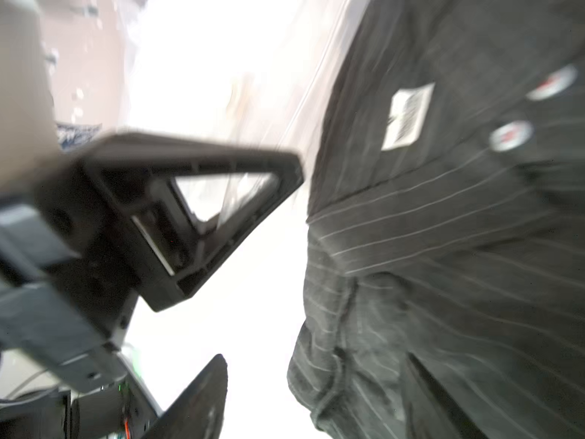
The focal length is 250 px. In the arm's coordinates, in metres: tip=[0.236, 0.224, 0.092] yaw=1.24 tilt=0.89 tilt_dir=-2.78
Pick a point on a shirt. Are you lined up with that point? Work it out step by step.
Shirt: at (487, 279)
Spot straight below the gripper: (379, 334)
Offset right in the picture ≈ 0.054 m
Offset up in the picture ≈ 0.030 m
Picture right, in the arm's axes = (cos(yaw), sin(yaw)) = (cos(1.24), sin(1.24)) = (0.325, 0.946)
Picture up, in the arm's axes = (-sin(yaw), cos(yaw)) = (-0.946, 0.325)
Move = offset right × picture right + offset up × picture up = 0.054 × (0.325, 0.946) + 0.030 × (-0.946, 0.325) = (-0.011, 0.061) m
New position = tip + move = (0.236, 0.224) + (-0.011, 0.061) = (0.225, 0.285) m
Distance to move = √((-0.011)² + 0.061²) = 0.062 m
Lined up (within 0.02 m)? 0.062 ≥ 0.02, so no
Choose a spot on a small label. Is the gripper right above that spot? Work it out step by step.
Small label: at (410, 100)
Spot straight below the gripper: (379, 334)
Offset right in the picture ≈ 0.028 m
Offset up in the picture ≈ 0.123 m
Picture right, in the arm's axes = (cos(yaw), sin(yaw)) = (cos(1.24), sin(1.24)) = (0.325, 0.946)
Picture up, in the arm's axes = (-sin(yaw), cos(yaw)) = (-0.946, 0.325)
Move = offset right × picture right + offset up × picture up = 0.028 × (0.325, 0.946) + 0.123 × (-0.946, 0.325) = (-0.107, 0.066) m
New position = tip + move = (0.236, 0.224) + (-0.107, 0.066) = (0.129, 0.290) m
Distance to move = √((-0.107)² + 0.066²) = 0.126 m
Lined up (within 0.02 m)? 0.126 ≥ 0.02, so no
